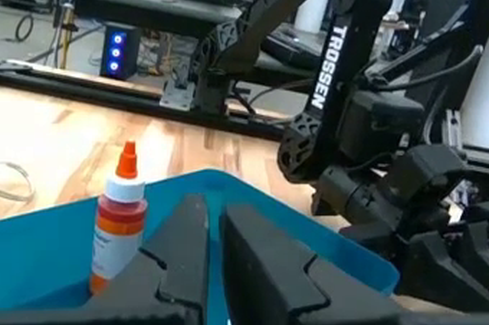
Moving the orange-topped bottle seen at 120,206 toward the teal tray seen at 17,258: is that a move to the left or to the right in this view? -> left
Vertically in the frame, which direction is the teal tray seen at 17,258 from the orange-topped bottle: down or up? -> down
Looking at this image, if the gripper moves 110 millimetres forward, will the fingertips travel beyond the orange-topped bottle? Yes or no? -> no
